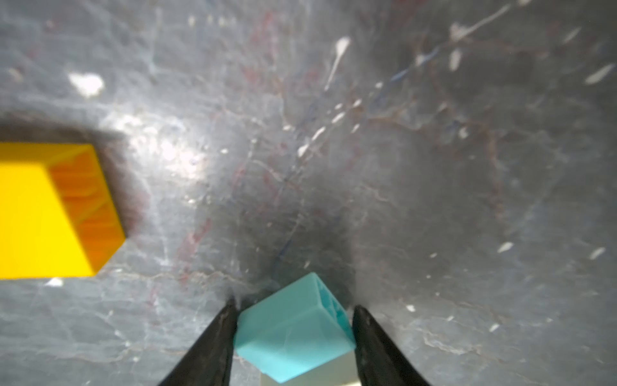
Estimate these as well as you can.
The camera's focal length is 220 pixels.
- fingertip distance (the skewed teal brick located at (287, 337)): 0.5 inches
